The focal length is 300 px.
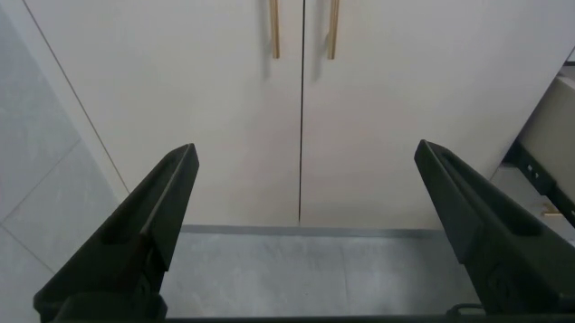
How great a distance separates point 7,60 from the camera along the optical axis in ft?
1.357

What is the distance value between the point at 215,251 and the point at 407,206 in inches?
20.79

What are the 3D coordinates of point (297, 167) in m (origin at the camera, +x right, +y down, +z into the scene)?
(0.019, 0.012, 0.598)

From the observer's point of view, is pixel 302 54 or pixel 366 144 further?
pixel 366 144

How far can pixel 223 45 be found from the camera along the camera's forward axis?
0.427m

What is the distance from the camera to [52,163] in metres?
0.496

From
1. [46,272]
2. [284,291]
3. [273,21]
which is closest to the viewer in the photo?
[273,21]

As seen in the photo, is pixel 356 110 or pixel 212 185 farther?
pixel 212 185

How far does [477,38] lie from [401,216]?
16.68 inches

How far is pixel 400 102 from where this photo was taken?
0.487 meters

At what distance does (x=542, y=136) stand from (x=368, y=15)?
0.374 meters

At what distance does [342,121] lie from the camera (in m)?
0.516

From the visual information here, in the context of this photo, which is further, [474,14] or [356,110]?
[356,110]

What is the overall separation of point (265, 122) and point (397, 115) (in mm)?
228

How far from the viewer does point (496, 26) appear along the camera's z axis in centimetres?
40.1

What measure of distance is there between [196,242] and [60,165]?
43.1 centimetres

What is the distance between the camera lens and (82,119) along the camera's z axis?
0.525 m

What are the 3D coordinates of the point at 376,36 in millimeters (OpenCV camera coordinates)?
(125, -177, 414)

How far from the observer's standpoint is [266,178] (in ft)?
2.036

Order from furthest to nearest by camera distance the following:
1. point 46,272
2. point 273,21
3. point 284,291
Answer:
point 284,291 > point 46,272 > point 273,21

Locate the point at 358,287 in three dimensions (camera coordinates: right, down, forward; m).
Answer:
(0.179, 0.321, 0.741)

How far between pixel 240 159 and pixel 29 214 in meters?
0.355

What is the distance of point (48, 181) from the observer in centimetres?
49.0
